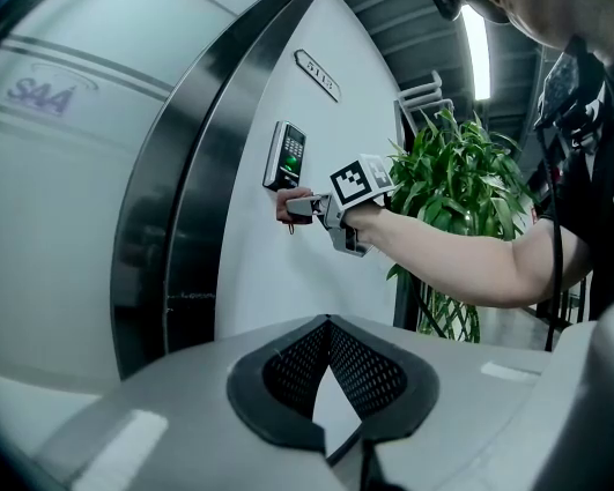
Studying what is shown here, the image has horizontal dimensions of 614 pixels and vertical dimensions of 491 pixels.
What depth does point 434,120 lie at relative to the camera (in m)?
1.718

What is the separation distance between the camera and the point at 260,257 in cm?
38.6

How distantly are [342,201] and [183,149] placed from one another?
12.16 inches

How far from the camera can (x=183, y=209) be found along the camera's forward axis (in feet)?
0.819

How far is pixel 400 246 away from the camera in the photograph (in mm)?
238

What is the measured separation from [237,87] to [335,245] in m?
0.397

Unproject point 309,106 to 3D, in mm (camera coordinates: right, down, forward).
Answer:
(-4, -459, 481)

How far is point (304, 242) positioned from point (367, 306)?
468 mm

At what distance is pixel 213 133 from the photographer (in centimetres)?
26.7

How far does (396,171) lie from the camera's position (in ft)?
2.161

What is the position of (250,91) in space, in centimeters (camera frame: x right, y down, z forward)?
(-13.7, -33.7, 30.2)

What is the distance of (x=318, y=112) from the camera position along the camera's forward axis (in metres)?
0.512

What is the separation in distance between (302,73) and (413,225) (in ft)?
2.105

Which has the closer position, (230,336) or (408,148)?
(230,336)

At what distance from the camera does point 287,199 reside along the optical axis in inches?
13.78

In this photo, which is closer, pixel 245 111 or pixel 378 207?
pixel 378 207

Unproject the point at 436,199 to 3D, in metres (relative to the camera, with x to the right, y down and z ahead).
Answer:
(0.424, -0.149, 0.468)

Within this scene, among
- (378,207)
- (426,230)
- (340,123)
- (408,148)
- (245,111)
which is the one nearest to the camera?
(426,230)

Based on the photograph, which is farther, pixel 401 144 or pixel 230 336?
pixel 401 144

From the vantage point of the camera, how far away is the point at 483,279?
0.165 metres

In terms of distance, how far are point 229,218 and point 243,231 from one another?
3.9 cm

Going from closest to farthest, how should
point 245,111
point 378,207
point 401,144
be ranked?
point 378,207 < point 245,111 < point 401,144

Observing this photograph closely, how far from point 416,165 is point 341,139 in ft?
1.030
